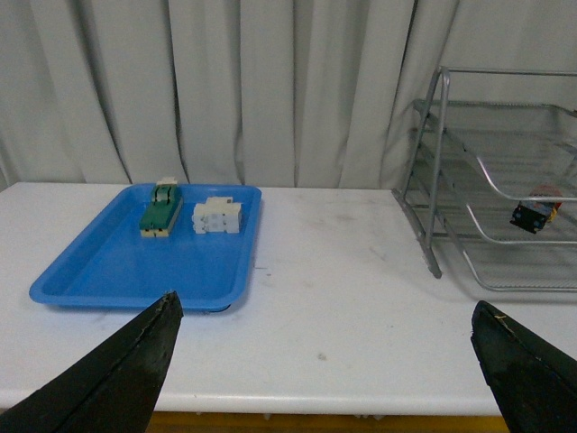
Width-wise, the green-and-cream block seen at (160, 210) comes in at 5.3cm.
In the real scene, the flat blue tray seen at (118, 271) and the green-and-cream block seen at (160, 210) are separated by 13.4cm, point to point.
